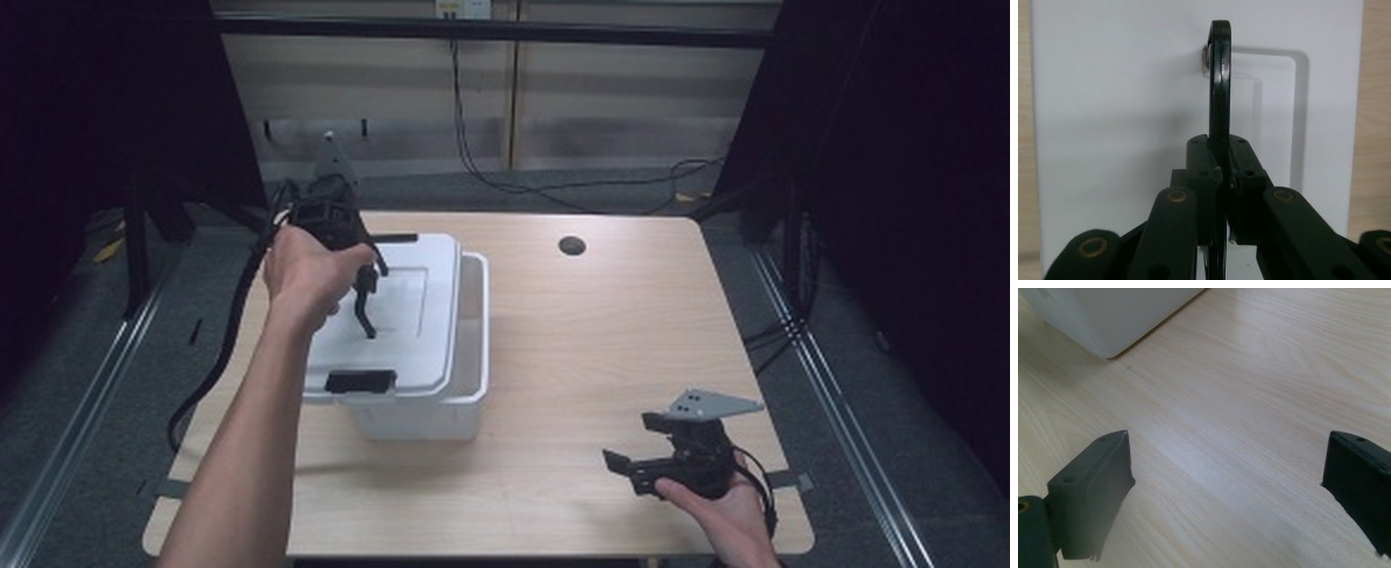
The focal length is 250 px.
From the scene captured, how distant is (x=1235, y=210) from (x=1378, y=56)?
39.3 centimetres

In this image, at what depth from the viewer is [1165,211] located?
6.6cm

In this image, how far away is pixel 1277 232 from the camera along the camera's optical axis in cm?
6.4

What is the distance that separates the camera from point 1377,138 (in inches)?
15.11

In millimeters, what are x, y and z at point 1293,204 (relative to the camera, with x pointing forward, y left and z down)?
(71, -24, 18)

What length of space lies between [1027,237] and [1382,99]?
0.498m

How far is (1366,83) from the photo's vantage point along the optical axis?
1.200 feet

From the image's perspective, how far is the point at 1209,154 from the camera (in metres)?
0.094

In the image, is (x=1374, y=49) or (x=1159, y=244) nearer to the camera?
(x=1159, y=244)

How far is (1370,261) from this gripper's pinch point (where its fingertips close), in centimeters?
6.8

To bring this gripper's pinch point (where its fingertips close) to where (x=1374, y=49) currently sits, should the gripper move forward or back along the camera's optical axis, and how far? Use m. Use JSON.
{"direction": "forward", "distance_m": 0.249}

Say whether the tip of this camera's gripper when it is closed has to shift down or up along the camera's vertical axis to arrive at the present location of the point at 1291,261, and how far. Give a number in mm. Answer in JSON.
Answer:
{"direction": "down", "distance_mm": 19}

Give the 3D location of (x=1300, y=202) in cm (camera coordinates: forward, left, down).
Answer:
(7.2, -2.7, 1.7)

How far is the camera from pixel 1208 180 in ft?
0.258

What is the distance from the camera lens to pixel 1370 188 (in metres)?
0.393

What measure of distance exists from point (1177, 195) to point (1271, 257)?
31 millimetres

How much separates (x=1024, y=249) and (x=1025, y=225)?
1.10 inches

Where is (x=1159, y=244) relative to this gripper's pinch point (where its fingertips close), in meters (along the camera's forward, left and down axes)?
(-0.059, 0.014, 0.015)

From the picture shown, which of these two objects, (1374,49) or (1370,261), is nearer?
(1370,261)

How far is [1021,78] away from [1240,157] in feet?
0.887

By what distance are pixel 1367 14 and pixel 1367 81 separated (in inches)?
3.49

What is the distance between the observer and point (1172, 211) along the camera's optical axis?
0.066 metres

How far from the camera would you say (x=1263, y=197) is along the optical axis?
0.245 feet

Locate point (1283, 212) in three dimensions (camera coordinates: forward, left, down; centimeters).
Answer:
(6.7, -2.0, 1.9)
